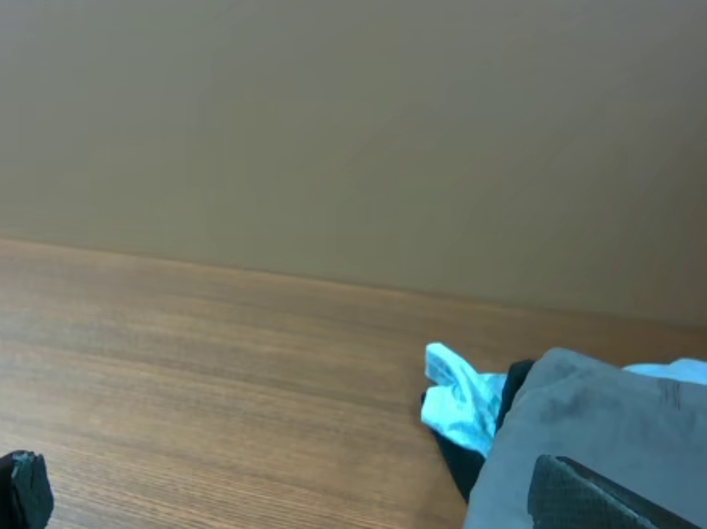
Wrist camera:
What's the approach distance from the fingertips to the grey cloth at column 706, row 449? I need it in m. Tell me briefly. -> About 0.199 m.
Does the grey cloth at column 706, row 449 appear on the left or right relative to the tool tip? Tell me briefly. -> right
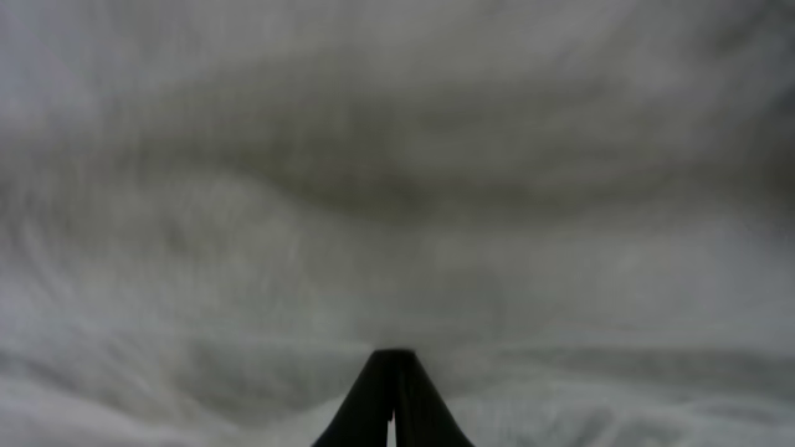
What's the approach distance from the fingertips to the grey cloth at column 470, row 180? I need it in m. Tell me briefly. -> About 0.016 m.
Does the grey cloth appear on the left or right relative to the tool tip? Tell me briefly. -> right
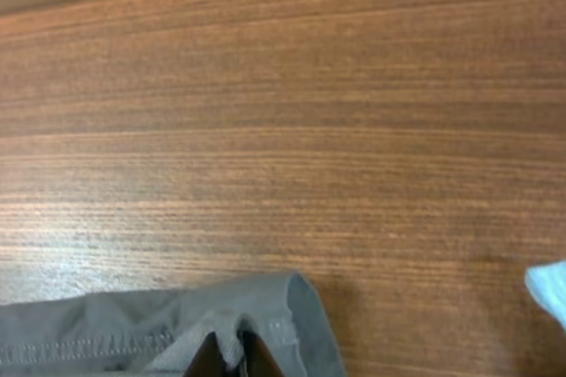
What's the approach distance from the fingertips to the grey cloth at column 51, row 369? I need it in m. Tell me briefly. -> About 0.095 m.
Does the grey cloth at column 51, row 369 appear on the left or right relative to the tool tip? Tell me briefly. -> left
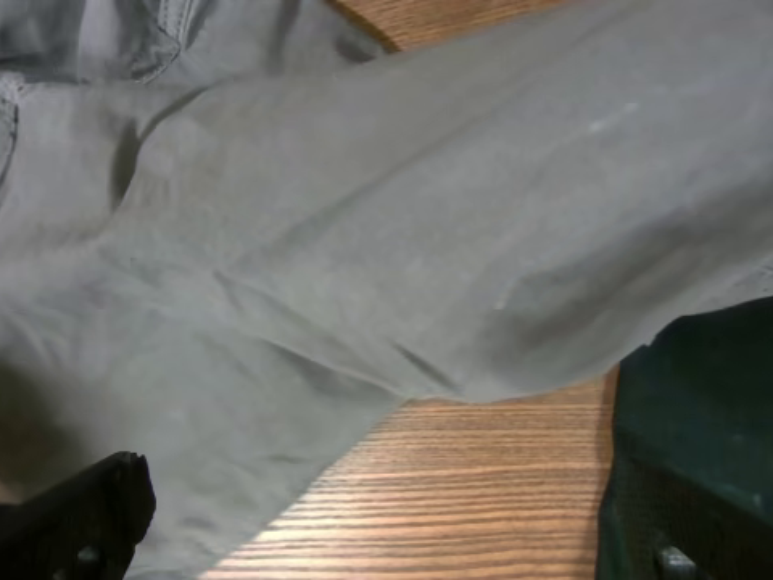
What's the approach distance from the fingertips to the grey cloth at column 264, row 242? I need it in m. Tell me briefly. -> About 0.155 m.
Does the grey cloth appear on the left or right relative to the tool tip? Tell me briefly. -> left
